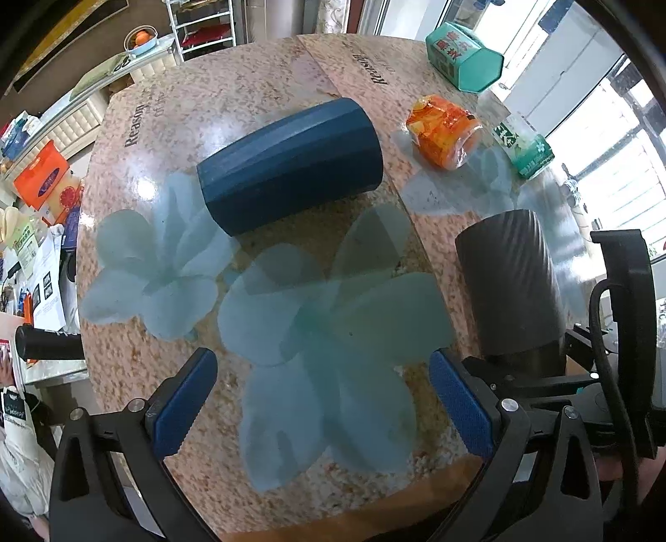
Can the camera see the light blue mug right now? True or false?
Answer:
false
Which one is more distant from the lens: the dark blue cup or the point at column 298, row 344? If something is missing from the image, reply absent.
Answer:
the point at column 298, row 344
